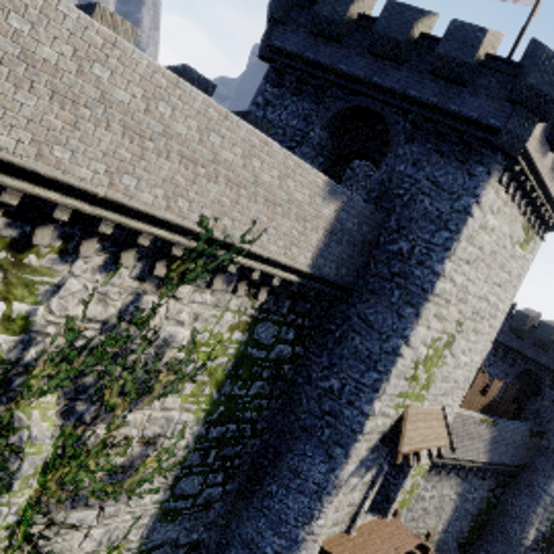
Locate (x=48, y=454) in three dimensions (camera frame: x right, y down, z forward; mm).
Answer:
(-4605, 3706, 14805)

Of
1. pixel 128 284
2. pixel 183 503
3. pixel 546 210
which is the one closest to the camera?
pixel 128 284

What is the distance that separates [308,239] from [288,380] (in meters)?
5.73

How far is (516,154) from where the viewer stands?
756 inches

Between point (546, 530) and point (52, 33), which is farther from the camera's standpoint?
point (546, 530)

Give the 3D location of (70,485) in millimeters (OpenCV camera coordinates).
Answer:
(-4399, 4619, 15627)

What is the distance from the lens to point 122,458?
676 inches

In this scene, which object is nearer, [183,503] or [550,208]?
[183,503]

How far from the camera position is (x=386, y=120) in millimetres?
21709

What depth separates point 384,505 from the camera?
26.0m

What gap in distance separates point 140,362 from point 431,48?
13.3 metres

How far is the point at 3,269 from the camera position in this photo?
12490mm

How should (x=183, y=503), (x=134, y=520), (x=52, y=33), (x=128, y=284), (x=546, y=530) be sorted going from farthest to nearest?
(x=546, y=530) → (x=183, y=503) → (x=134, y=520) → (x=128, y=284) → (x=52, y=33)

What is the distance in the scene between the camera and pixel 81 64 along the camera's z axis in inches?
443

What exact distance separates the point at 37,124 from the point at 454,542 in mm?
36907

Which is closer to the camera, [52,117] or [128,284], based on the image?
[52,117]

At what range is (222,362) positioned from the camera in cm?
1859

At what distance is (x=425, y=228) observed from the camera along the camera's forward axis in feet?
66.8

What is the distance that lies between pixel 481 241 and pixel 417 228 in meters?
2.57

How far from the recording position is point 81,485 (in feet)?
51.9

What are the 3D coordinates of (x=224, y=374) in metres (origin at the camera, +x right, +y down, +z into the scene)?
(-1.31, 2.72, 18.91)

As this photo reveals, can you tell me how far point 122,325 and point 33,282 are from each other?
101 inches

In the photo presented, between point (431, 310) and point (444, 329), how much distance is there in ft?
6.64
